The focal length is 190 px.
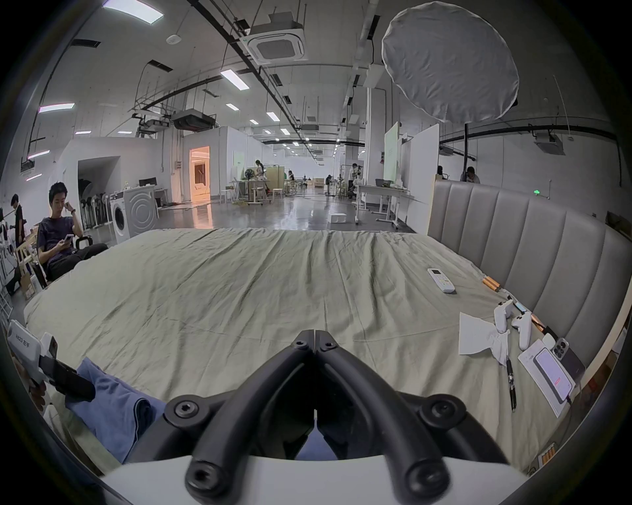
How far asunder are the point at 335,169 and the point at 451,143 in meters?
6.206

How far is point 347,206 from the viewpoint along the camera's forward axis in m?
5.277

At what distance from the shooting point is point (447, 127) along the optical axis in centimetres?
566.5

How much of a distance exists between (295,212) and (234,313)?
4135 mm

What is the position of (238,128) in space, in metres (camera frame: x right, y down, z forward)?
(-3.291, -5.308, 6.348)

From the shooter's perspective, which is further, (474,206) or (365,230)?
(365,230)

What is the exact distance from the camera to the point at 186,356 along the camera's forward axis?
0.245 m

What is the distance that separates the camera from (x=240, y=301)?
41.5 centimetres

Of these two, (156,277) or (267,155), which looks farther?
(267,155)

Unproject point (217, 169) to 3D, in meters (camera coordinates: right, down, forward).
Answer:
(-3.777, -3.200, 6.069)

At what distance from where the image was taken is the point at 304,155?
269.48 inches

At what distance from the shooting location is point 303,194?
267.51 inches

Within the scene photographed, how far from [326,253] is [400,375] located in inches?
20.26

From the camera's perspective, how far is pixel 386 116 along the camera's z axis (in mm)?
4679

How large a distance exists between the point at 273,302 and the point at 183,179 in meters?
8.258

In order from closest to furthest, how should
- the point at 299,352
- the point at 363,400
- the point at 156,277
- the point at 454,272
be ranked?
the point at 363,400, the point at 299,352, the point at 156,277, the point at 454,272

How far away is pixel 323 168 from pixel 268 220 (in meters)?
4.432

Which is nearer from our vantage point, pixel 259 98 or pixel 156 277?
pixel 156 277

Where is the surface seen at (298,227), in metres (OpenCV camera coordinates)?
(-0.303, -0.446, 3.193)

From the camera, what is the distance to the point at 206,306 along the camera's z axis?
379 mm

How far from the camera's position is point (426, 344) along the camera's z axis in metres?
0.299

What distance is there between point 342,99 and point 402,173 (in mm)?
4847

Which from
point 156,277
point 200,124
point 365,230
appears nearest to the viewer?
point 156,277
